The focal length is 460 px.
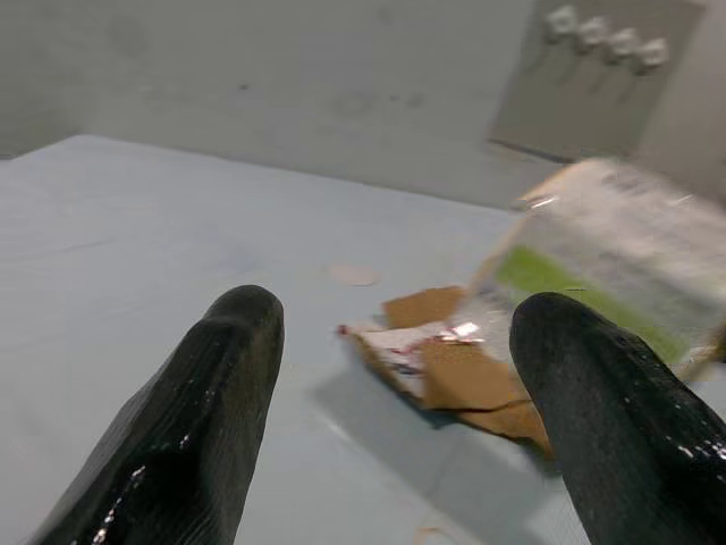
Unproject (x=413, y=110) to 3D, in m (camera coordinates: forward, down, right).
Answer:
(0.866, -0.303, 0.087)

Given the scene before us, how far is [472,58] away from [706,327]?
776 mm

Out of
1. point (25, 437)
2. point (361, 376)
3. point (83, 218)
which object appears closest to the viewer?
point (25, 437)

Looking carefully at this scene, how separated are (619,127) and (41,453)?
3.255ft

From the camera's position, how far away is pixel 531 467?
0.850ft

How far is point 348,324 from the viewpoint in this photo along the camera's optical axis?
35.4 centimetres

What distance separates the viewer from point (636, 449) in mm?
62

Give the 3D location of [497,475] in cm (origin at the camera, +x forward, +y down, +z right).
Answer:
(24.8, 11.0, 7.0)

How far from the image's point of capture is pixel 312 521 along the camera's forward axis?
196mm

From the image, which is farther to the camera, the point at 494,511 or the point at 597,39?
the point at 597,39

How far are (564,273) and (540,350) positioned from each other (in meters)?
0.15

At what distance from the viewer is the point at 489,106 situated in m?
0.87

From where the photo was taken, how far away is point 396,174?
0.89 m

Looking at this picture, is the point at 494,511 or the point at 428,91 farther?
the point at 428,91

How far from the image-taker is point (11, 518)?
170 mm

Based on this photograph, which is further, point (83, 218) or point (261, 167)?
point (261, 167)

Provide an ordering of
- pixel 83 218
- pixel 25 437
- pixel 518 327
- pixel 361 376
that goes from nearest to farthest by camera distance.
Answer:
pixel 518 327
pixel 25 437
pixel 361 376
pixel 83 218

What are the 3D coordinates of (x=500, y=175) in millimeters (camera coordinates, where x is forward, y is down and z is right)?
(900, -188, 261)

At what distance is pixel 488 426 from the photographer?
277mm

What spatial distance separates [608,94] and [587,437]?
3.144 ft

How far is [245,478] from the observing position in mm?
76

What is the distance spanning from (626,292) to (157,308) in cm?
28.7

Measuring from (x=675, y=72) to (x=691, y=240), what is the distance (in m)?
0.83
